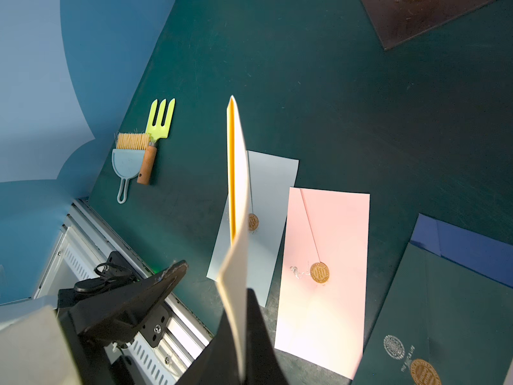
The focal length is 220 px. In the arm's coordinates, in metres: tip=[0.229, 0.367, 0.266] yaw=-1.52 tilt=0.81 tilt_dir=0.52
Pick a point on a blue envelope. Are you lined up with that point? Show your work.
Blue envelope: pixel (273, 186)
Where the gripper would land if it went straight down: (308, 258)
Offset right in the image ~ -0.050 m
Offset up in the image ~ 0.104 m
Image right, in the arm's axes = (cos(yaw), sin(yaw)) = (cos(-1.52), sin(-1.52)) = (0.051, -0.999)
Image up, in the arm's axes = (-sin(yaw), cos(yaw)) = (0.999, 0.051)
Move = offset right * image right + offset up * image up = -0.050 * (0.051, -0.999) + 0.104 * (0.999, 0.051) = (0.101, 0.055) m
Goal = tip + move = (0.229, 0.367) + (0.101, 0.055) = (0.330, 0.422) m
Length of the move = sqrt(0.101**2 + 0.055**2) = 0.115 m
Lined up (within 0.02 m)? 0.115 >= 0.02, so no
